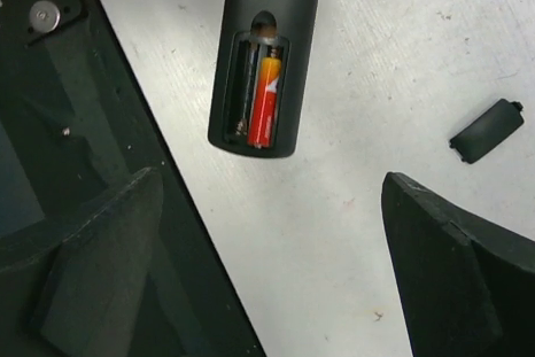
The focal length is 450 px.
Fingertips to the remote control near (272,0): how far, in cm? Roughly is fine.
10 cm
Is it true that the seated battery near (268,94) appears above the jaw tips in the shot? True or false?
true
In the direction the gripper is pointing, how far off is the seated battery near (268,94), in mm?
69 mm
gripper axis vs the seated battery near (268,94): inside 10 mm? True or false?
false
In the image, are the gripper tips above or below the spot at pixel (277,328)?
above
